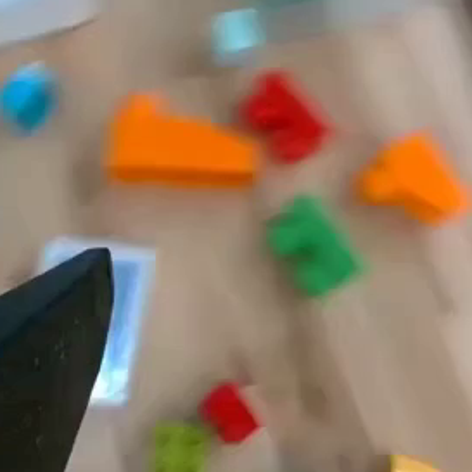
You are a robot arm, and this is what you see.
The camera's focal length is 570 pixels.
If crop_x is updated from the orange wedge's center x to the red block at (284, 114)'s center x, does the crop move toward the right or left?
(A) right (B) left
Answer: (A) right
If my eyes are on the green block at (308, 241) and I'm where the camera is, should I glance right or left to spot the blue card at (125, 322)?
(A) left (B) right
Answer: (A) left
From the camera's perspective, is 'to the left of the orange wedge' a wrong description of where the green block at (308, 241) is?
(A) yes (B) no
Answer: (A) yes
In a top-to-bottom list of what's in the photo, would the green block at (308, 241) be placed ahead of the orange wedge?
(A) yes (B) no
Answer: (B) no
Tapping the blue card at (125, 322) on its left side as the camera sees it: will that move the blue card at (125, 322) away from the red block at (284, 114)?
(A) yes (B) no
Answer: (B) no
